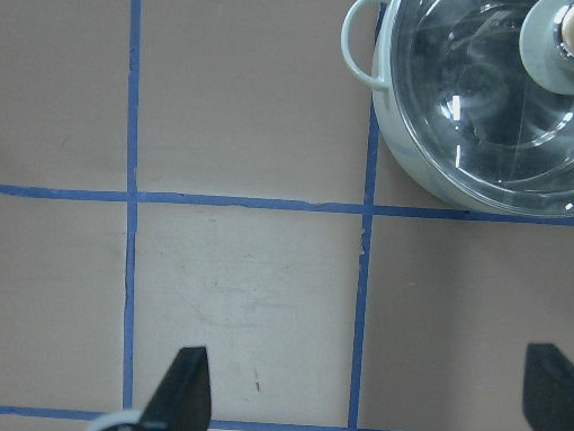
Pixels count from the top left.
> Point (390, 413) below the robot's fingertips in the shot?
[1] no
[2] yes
[2] yes
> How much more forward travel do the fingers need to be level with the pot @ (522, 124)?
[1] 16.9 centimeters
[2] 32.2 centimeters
[2] 32.2 centimeters
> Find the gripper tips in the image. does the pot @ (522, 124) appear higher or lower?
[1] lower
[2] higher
[2] higher
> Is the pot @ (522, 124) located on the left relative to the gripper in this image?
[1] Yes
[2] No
[2] No
